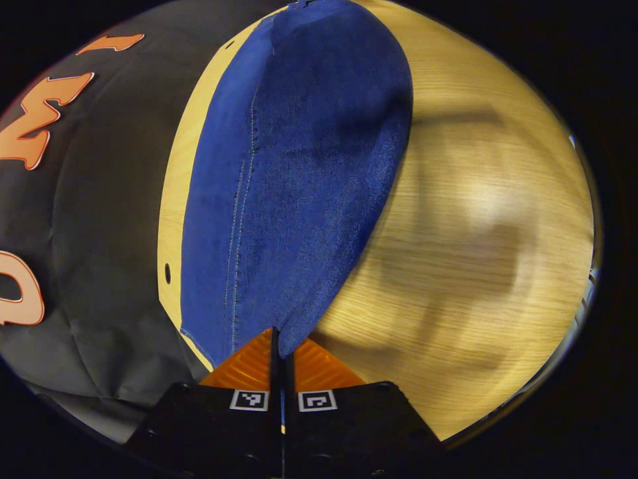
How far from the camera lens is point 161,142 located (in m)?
0.374

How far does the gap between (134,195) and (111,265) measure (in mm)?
208

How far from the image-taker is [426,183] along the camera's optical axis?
0.341ft

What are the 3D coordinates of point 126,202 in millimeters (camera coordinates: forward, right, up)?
(339, -443, 105)

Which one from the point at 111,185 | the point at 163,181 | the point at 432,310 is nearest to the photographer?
the point at 432,310

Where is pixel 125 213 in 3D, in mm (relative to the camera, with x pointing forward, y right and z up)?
(342, -448, 75)

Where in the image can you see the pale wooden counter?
[473, 219]

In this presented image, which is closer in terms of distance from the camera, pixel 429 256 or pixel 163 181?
pixel 429 256

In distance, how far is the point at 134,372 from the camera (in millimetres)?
258

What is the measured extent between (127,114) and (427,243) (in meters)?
0.610

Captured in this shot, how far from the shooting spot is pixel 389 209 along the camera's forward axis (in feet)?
0.387

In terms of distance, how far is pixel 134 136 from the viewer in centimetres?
30.0

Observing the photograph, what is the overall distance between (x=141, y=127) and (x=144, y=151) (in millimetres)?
76

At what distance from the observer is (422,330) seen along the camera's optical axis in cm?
10.2

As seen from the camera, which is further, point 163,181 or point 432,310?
point 163,181

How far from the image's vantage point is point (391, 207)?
11.7cm

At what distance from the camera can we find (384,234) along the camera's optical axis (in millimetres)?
120

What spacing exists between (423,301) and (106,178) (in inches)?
22.68
